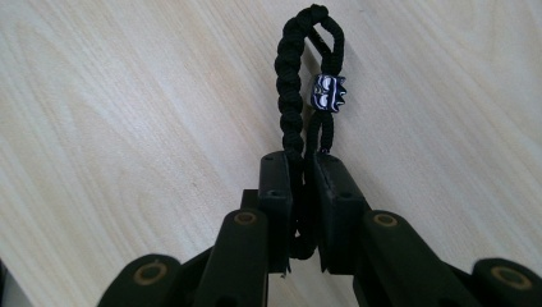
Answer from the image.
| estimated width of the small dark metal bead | 1.0 cm |
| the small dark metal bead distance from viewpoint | 8.9 cm |
